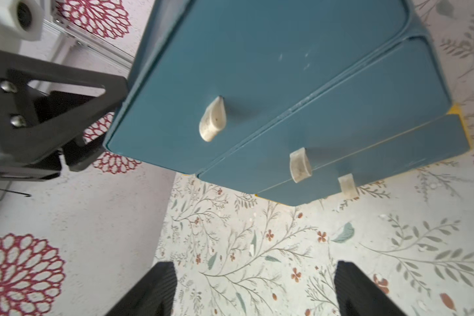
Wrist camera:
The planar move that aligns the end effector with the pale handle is 2.3 cm left and 5.0 cm up.
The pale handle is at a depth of 11.5 cm.
